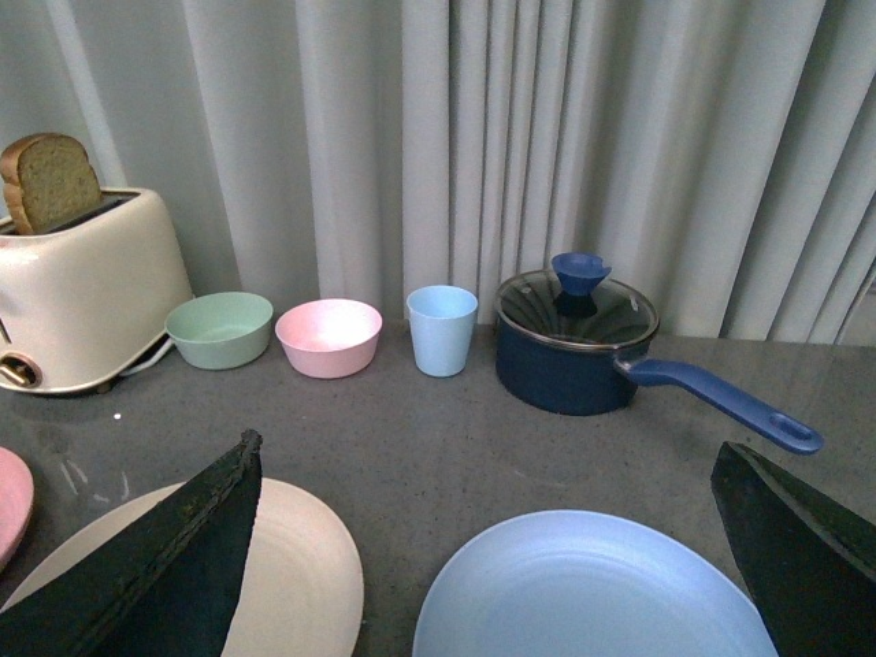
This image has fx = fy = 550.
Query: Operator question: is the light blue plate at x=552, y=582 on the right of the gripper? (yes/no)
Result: Yes.
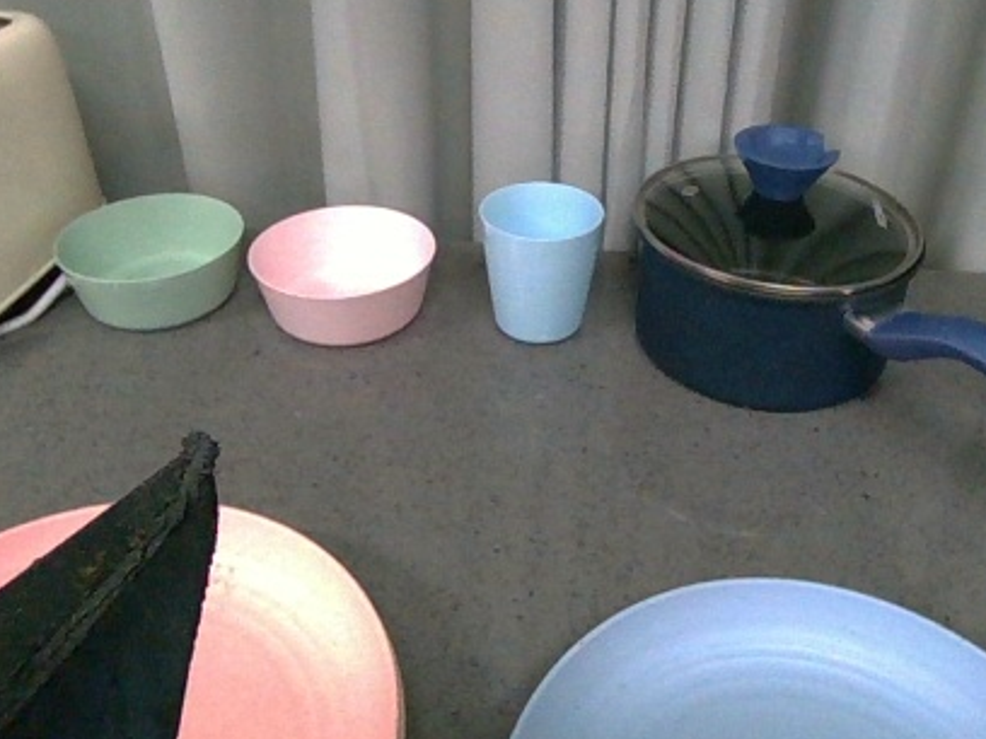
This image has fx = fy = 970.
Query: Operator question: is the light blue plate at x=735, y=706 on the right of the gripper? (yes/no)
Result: Yes.
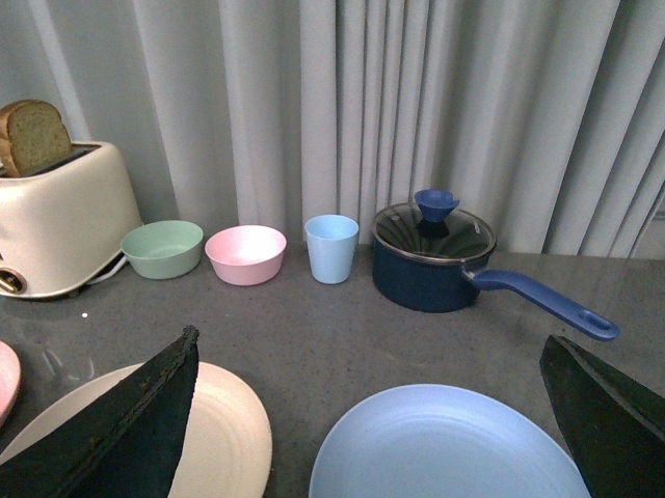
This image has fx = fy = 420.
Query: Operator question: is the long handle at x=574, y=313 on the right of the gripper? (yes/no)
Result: Yes.
